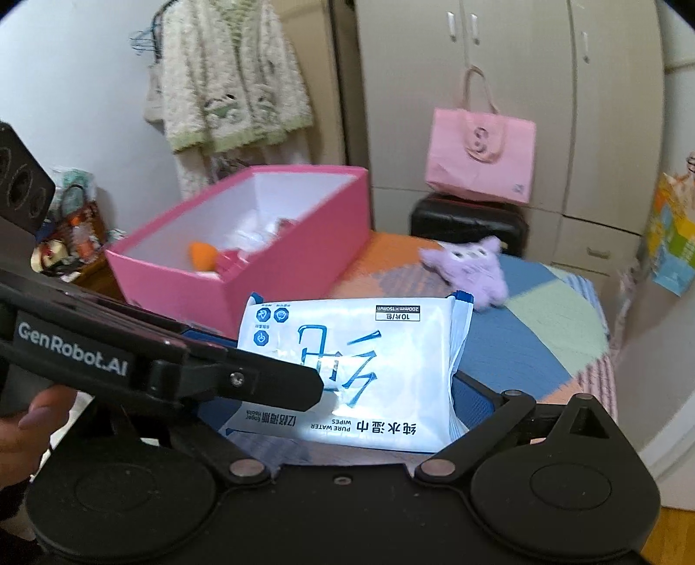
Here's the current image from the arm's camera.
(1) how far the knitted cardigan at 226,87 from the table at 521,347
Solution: Straight line: 107 cm.
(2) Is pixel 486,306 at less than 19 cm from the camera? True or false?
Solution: False.
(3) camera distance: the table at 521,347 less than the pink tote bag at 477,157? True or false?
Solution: True.
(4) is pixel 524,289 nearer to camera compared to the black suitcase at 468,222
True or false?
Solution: True.
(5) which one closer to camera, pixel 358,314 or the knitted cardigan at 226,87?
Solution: Pixel 358,314 is closest.
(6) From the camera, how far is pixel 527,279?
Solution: Close to 37 cm.
